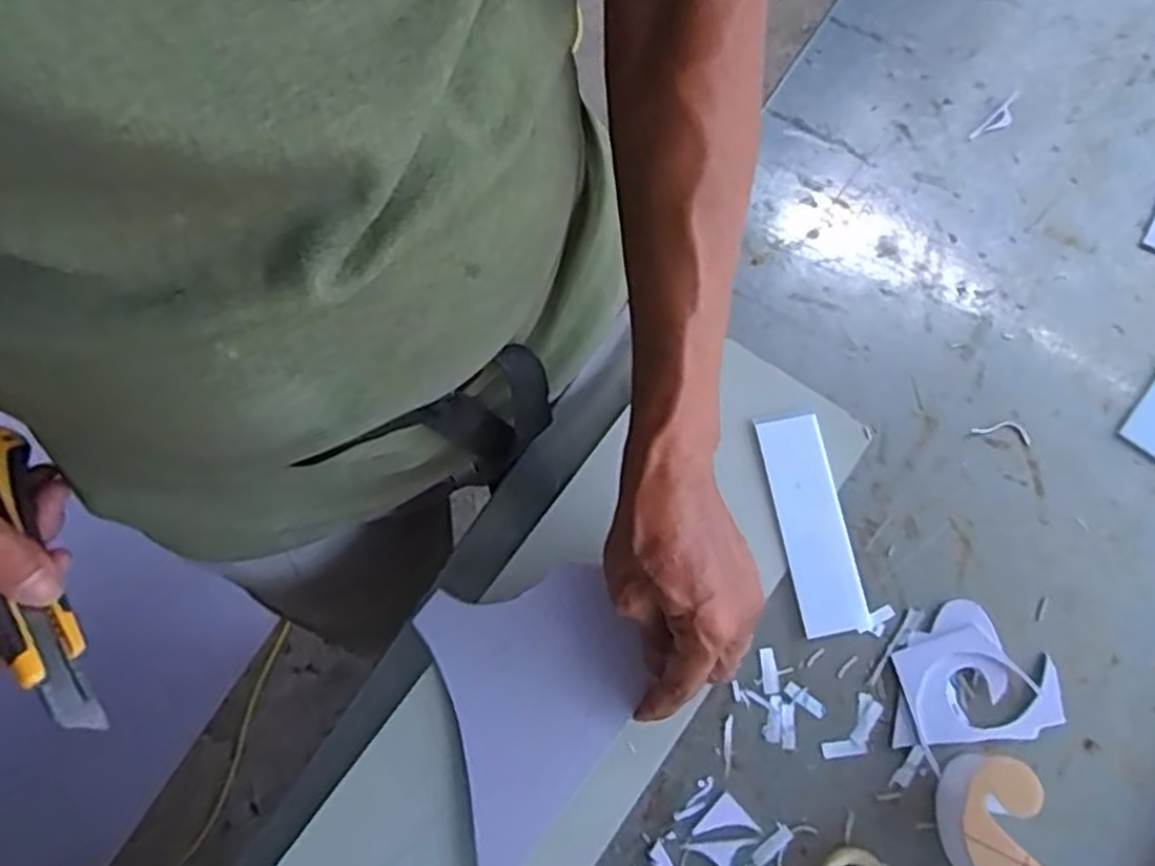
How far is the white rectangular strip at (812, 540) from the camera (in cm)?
48.6
